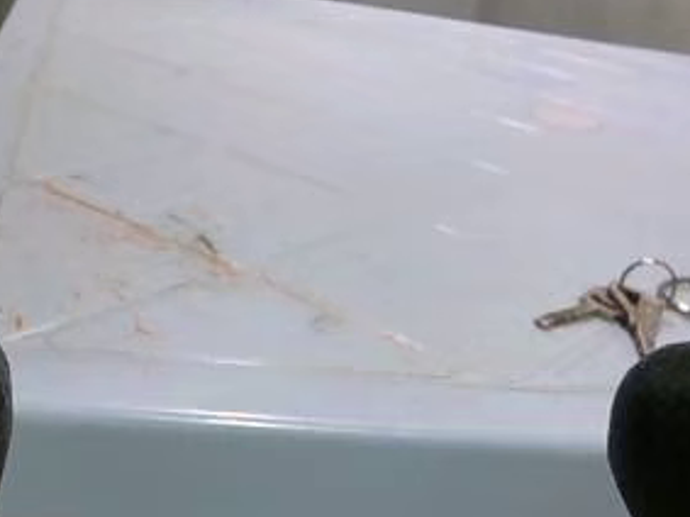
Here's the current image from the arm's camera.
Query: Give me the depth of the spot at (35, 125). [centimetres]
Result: 49.2 centimetres
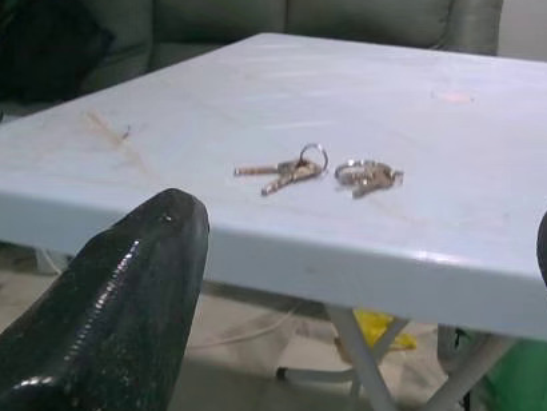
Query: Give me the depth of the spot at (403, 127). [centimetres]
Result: 50.4 centimetres
